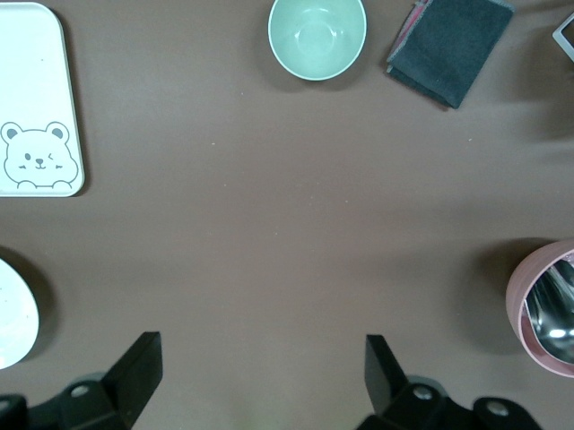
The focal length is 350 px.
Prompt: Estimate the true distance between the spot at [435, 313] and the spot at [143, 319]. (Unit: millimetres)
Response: 484 mm

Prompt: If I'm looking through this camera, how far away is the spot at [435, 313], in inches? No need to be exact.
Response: 22 in

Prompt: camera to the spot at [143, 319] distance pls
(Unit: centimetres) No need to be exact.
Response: 58 cm

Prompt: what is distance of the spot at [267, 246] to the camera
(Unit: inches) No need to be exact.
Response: 21 in

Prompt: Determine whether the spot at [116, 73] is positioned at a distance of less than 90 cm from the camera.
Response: yes

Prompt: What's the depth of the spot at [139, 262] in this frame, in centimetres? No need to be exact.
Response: 56 cm

